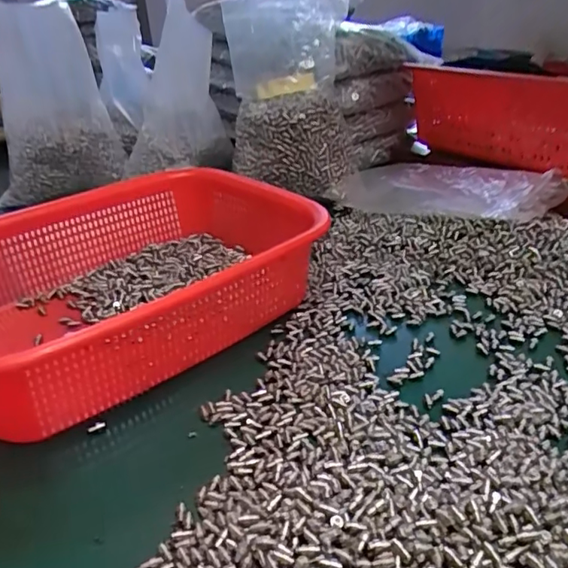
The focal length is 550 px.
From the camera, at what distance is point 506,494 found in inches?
10.31

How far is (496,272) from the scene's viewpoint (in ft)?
1.50

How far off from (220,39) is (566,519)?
714 millimetres

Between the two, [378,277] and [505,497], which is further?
[378,277]

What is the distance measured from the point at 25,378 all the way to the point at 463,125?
0.53m

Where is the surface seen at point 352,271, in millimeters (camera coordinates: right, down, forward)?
(60, -11, 488)

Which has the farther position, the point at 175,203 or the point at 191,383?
the point at 175,203

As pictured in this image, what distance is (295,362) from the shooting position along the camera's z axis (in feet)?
1.23

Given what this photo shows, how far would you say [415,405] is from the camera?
0.33 m

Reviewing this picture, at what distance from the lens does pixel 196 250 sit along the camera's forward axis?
0.53 m

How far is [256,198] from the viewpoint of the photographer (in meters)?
0.50

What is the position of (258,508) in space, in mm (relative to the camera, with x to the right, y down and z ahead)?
(-12, 109, 269)

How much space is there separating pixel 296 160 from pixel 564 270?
11.05 inches

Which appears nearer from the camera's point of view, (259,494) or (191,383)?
(259,494)

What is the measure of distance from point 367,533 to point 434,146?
0.53 meters

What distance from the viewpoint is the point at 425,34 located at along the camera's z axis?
2.62 metres

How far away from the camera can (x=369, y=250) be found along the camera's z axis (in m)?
0.51

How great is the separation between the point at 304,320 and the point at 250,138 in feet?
0.88

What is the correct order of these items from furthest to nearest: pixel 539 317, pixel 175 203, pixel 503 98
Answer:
pixel 503 98 → pixel 175 203 → pixel 539 317

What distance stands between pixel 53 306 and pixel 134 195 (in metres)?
0.13

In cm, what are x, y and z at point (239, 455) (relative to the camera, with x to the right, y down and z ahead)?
(-2.5, 9.5, 30.5)

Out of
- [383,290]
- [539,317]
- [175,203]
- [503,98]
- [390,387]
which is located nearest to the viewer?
[390,387]

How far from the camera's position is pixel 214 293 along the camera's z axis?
34.9cm
